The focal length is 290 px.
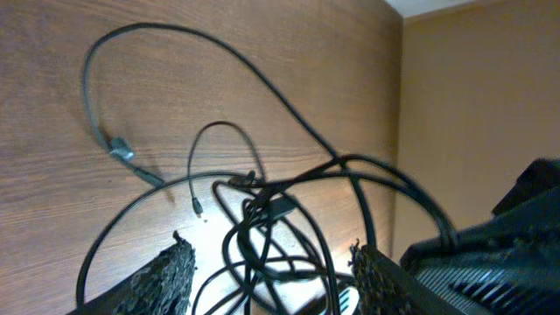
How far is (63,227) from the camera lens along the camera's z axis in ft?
0.875

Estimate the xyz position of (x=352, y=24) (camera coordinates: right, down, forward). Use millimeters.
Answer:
(166, -311, 657)

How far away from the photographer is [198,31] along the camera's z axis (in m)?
0.360

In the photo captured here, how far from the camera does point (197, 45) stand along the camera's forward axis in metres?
0.361

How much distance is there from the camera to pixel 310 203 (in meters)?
0.572

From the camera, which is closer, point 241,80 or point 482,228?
point 482,228

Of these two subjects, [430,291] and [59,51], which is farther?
[59,51]

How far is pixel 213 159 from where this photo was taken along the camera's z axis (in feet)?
1.284

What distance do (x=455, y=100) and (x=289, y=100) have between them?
0.607 meters

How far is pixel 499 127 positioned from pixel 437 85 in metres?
0.204

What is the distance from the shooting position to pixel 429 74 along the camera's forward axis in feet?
2.878

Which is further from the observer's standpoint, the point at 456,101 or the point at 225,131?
the point at 456,101

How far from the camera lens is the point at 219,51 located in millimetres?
386

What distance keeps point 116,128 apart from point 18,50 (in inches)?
3.81

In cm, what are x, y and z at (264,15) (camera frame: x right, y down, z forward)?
(-2.6, -22.5, 44.6)

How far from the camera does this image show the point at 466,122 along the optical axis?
82.1cm

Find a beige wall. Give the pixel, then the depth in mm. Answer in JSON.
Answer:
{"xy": [481, 87], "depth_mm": 795}

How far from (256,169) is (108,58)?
0.247 meters
